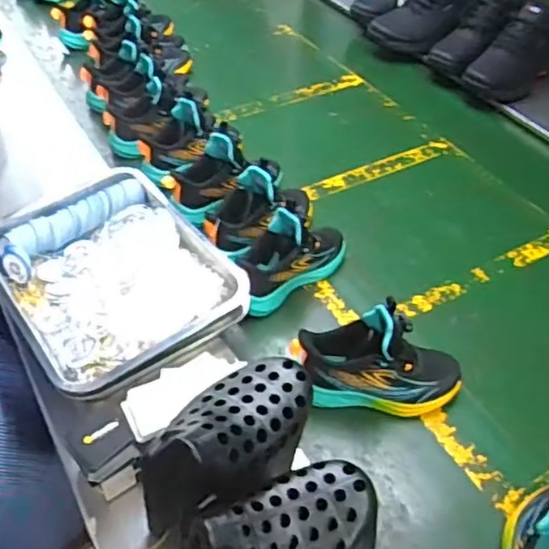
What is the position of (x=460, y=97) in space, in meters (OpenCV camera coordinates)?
(0.389, -0.370, 1.340)

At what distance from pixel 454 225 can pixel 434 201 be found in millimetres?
61

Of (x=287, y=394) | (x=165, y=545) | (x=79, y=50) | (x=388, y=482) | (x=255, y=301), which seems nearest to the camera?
(x=287, y=394)

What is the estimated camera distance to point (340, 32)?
181.3 cm

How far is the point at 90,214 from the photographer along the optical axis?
92.8 cm

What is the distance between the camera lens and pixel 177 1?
5.253ft

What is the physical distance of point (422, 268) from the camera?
38.24 inches

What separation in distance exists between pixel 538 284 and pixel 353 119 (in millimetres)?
501

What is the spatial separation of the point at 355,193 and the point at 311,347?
16.37 inches

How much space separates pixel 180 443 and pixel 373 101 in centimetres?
98.7

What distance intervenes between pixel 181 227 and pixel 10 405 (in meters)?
0.314

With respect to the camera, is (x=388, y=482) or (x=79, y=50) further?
(x=79, y=50)

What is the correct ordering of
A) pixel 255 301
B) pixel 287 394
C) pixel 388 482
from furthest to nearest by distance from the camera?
pixel 255 301
pixel 388 482
pixel 287 394

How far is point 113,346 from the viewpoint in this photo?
79.6cm

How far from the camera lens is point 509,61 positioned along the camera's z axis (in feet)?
4.180

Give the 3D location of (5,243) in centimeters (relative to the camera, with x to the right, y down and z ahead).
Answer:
(-37.5, -4.3, 90.0)

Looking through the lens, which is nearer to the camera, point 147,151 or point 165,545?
point 165,545

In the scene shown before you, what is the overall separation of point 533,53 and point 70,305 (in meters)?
1.059

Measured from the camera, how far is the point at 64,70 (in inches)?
55.43

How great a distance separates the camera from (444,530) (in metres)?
0.704

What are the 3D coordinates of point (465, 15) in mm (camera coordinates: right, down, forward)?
(402, -548, 1349)

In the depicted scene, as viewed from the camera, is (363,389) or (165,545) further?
(363,389)

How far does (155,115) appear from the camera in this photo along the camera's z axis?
1127 millimetres
